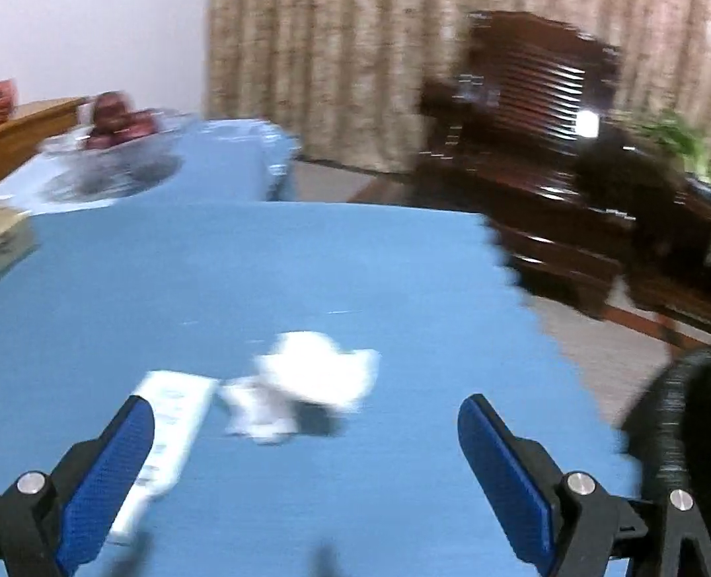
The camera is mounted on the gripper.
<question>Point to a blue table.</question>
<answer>(238, 283)</answer>
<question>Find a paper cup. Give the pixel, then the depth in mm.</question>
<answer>This image doesn't seem to have a paper cup in it.</answer>
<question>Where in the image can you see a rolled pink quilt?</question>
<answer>I can't find the rolled pink quilt in this picture.</answer>
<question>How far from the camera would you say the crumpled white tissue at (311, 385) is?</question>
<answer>231 mm</answer>
